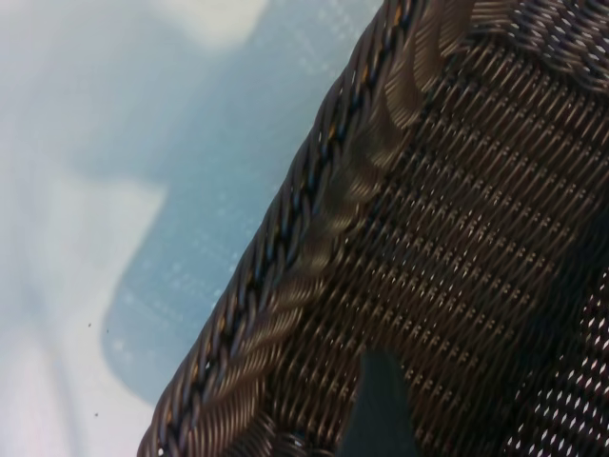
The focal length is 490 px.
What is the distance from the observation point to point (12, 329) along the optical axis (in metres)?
0.257

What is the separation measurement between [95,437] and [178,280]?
0.317 feet

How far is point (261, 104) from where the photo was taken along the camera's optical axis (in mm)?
249

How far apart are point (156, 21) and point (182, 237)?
10.8 centimetres

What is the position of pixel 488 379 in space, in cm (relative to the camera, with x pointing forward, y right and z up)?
(25.8, 9.3, -8.5)

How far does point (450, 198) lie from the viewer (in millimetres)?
247

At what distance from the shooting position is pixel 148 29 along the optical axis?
0.798 feet

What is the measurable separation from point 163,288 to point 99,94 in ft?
0.335

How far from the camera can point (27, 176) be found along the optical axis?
24.8 cm

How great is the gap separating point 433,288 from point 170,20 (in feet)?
0.614

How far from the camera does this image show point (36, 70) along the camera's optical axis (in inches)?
9.57

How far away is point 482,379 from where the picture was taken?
0.258m

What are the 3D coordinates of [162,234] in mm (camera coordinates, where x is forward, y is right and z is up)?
(254, -76, -10)

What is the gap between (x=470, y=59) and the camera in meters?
0.241

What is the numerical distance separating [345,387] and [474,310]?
0.077 meters

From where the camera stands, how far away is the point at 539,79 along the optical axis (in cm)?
24.3

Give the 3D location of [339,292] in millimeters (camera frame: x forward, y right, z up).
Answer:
(250, 15, -39)

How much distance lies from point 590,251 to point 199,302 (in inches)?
7.99
